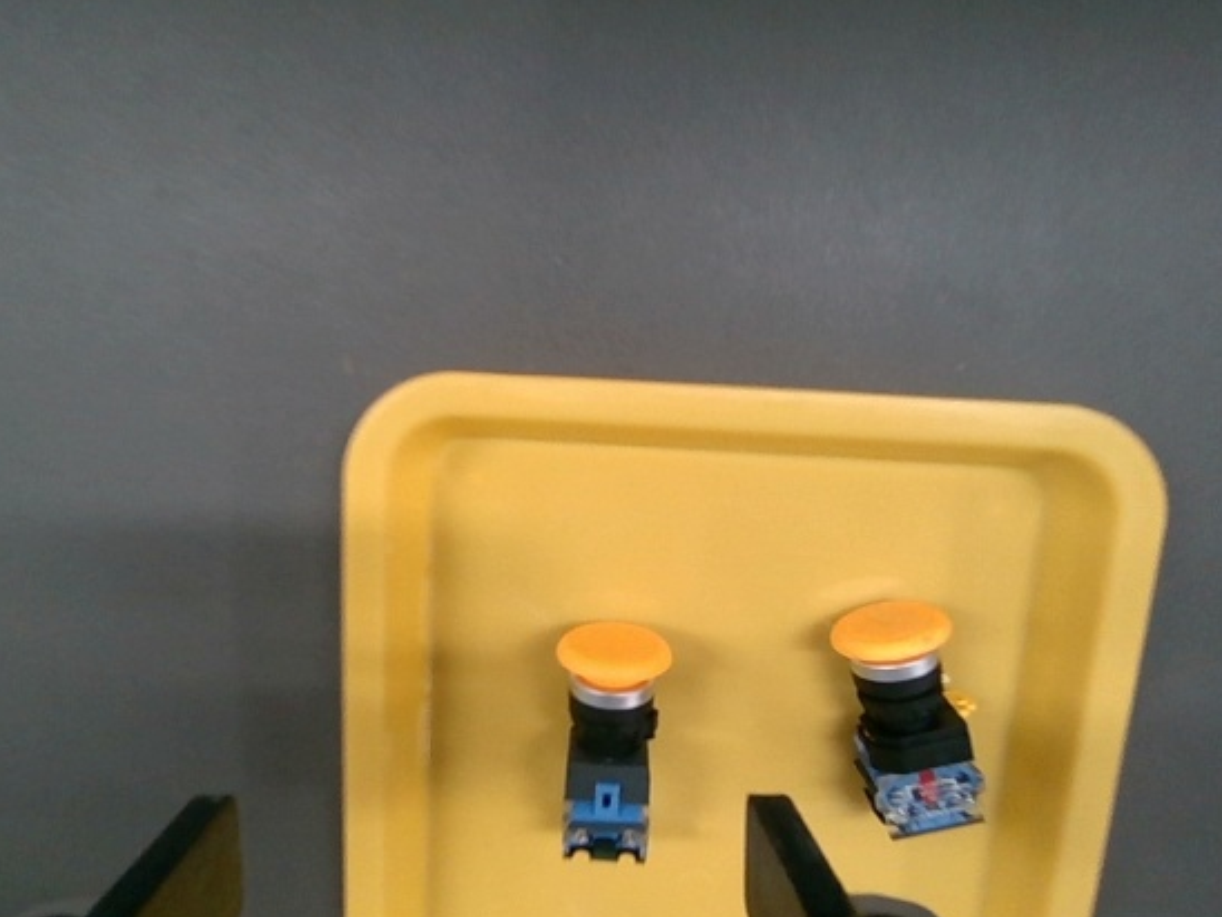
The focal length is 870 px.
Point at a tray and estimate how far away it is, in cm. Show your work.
Pixel: (750, 518)
Edge pixels: (342, 712), (1131, 712)
Span in pixels = 1131 - 342 = 789 px
Physical span ≈ 26.9 cm
Depth = focal length × physical span / span in pixels = 870 × 26.9 / 789 = 29.7 cm
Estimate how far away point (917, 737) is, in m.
0.29
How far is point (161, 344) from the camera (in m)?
0.32
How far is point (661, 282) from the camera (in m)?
0.30
